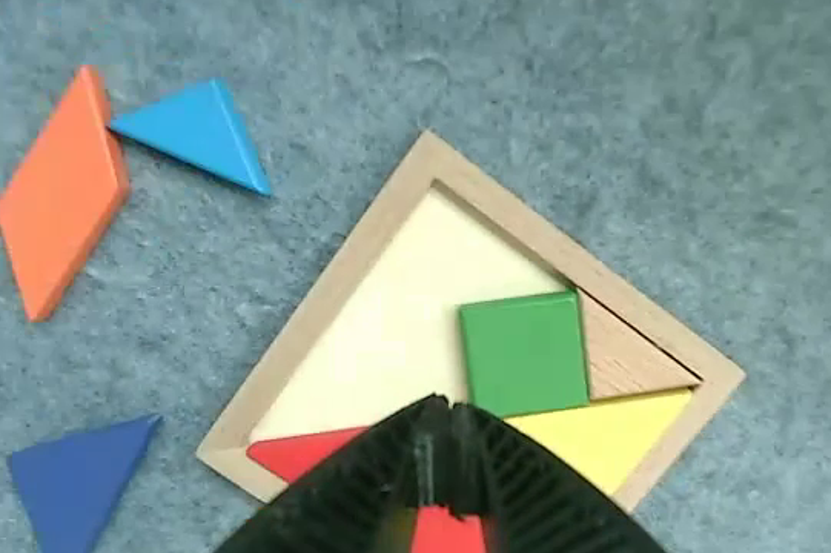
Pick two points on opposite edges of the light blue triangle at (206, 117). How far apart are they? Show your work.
Physical size ≈ 2.4 cm
Endpoints: (187, 163), (221, 82)
Size in the image = √((221 - 187)² + (163 - 82)²) = 88 px
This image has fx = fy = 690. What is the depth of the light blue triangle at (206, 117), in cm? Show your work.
Depth = focal length × physical size / size in the image = 690 × 2.4 / 88 = 18.8 cm
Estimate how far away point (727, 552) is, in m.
0.23
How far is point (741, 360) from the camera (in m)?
0.22
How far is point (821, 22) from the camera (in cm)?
19.9
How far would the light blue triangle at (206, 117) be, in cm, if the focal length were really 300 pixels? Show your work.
Depth = focal length × physical size / size in the image = 300 × 2.4 / 88 = 8.2 cm
